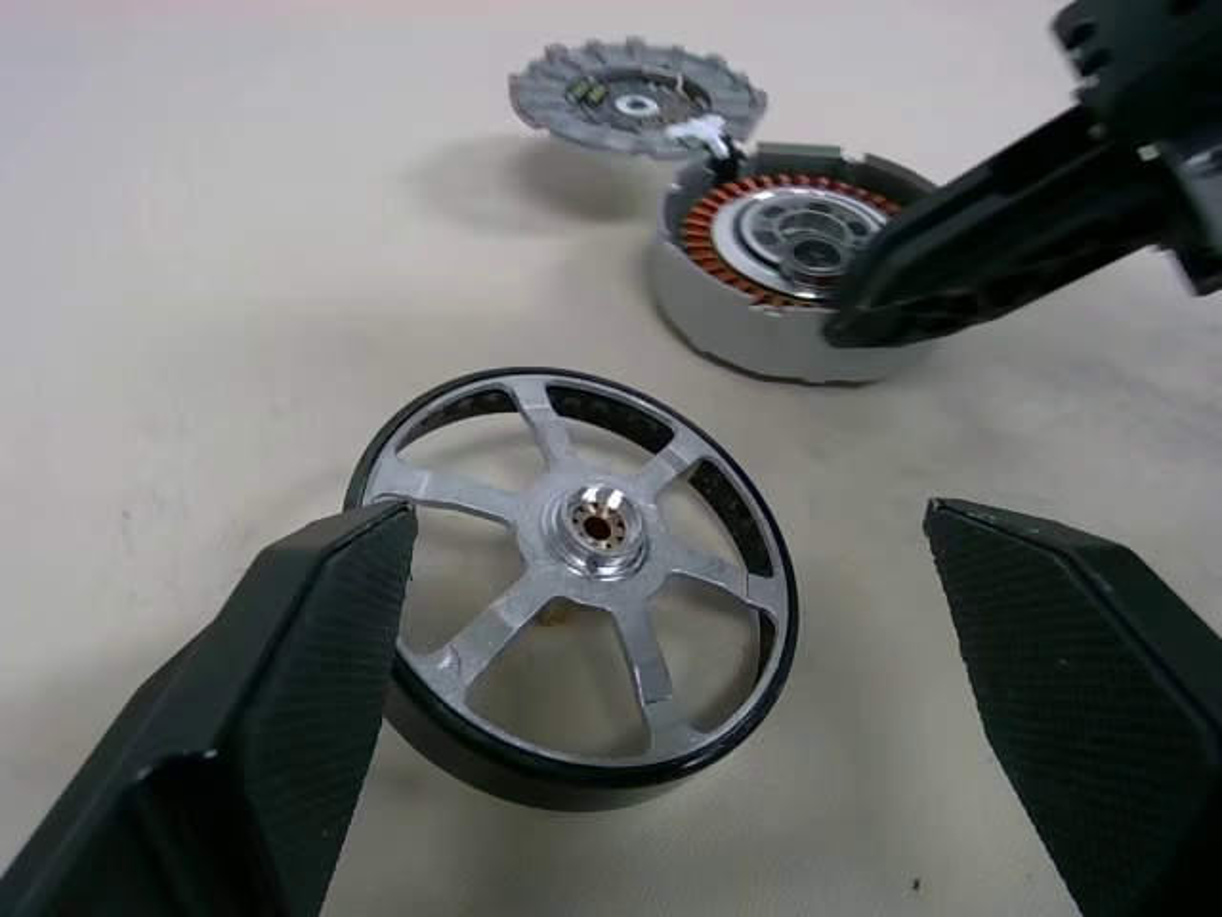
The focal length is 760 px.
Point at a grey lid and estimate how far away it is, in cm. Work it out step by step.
Location: (604, 96)
Endpoints: (510, 77), (761, 116)
Apparent size = √((761 − 510)² + (116 − 77)²) = 254 px
True size ≈ 8.7 cm
Distance from the camera = focal length × true size / apparent size = 760 × 8.7 / 254 = 26.0 cm
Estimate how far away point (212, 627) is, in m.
0.066
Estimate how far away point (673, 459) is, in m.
0.150
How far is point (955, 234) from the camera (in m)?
0.158
